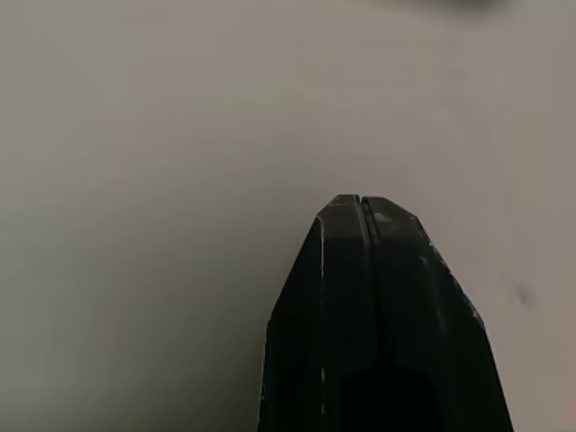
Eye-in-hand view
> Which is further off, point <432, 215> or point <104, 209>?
Point <432, 215> is farther.
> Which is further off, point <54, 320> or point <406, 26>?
Point <406, 26> is farther.
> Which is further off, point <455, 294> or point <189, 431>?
Point <189, 431> is farther.
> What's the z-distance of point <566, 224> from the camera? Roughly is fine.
0.15 m from the camera.
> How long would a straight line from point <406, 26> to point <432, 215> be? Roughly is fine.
They're about 0.04 m apart.
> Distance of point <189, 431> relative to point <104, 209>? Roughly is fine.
approx 0.05 m
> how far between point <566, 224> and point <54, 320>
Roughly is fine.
It's about 0.12 m.
